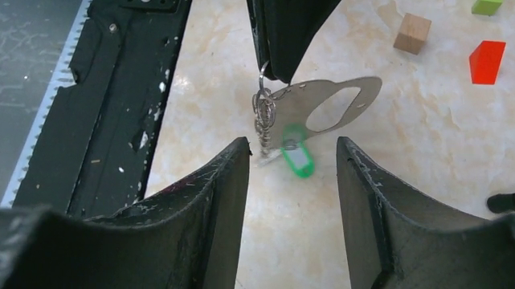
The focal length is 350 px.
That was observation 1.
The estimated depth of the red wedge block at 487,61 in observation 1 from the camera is thirty-eight centimetres.
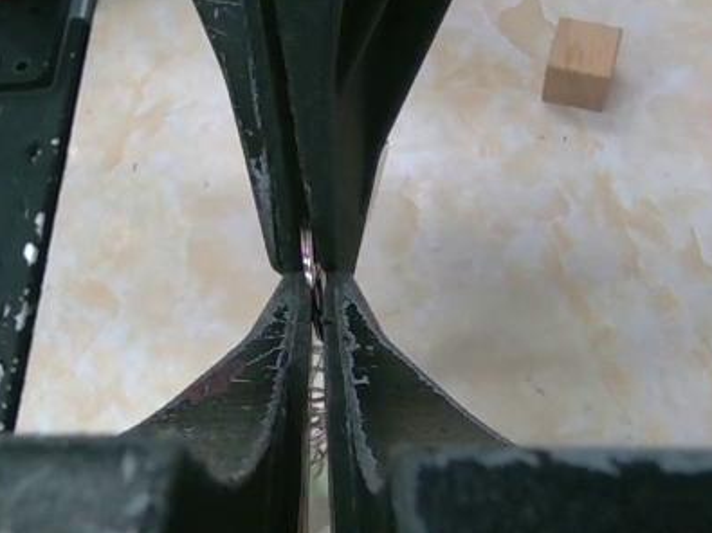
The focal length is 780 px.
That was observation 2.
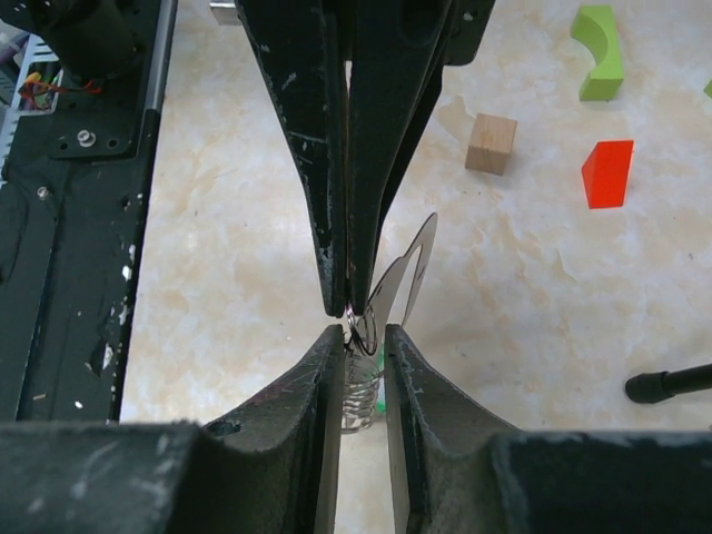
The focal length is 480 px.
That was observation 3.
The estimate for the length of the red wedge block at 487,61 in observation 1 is five centimetres.
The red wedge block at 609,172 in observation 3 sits thirty-four centimetres from the camera.
